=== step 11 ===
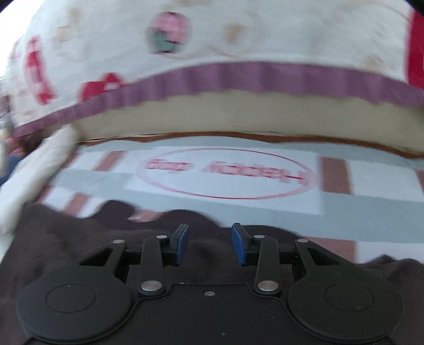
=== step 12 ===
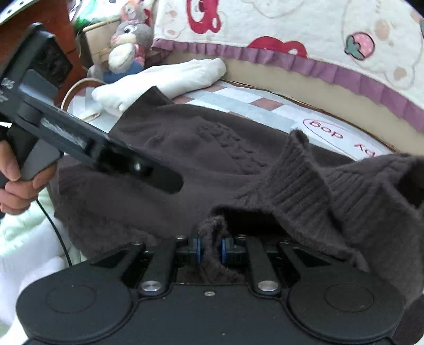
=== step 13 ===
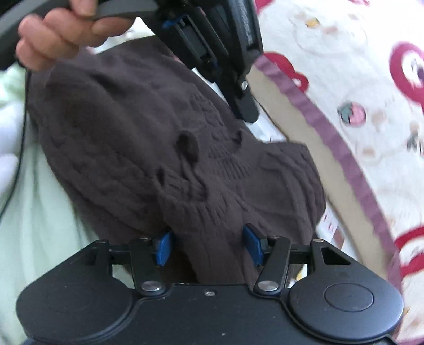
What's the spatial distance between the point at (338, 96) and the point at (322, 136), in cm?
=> Approximately 12.3 centimetres
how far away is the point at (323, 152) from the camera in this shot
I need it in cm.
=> Approximately 46.7 centimetres
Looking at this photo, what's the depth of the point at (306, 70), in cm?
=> Approximately 43.5 centimetres
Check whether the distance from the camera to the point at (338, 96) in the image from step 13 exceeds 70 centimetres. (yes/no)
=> No
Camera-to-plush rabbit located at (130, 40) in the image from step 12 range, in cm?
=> Approximately 66.0 centimetres
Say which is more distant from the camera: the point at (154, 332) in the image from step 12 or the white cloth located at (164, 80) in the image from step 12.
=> The white cloth located at (164, 80) in the image from step 12
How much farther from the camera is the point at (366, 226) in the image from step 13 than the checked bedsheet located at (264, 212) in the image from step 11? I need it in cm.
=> 19.2 centimetres
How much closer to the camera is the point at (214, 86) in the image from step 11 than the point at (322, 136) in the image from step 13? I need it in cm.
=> 18.1 centimetres
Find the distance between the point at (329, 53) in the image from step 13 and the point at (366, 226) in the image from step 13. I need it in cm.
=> Approximately 48.1 centimetres
